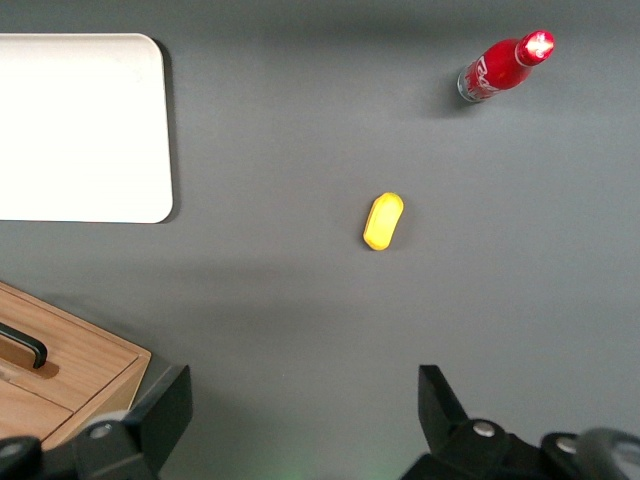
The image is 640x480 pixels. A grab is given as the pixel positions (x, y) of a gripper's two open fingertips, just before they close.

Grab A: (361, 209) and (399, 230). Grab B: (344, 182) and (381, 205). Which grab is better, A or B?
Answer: A

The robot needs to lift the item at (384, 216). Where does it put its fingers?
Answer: [[362, 212], [399, 226]]

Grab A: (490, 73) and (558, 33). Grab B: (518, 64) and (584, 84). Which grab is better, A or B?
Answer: A

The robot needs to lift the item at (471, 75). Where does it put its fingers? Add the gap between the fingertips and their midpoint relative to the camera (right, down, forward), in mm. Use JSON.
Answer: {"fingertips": [[506, 34], [529, 83]], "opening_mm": 53, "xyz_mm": [192, -179, 378]}

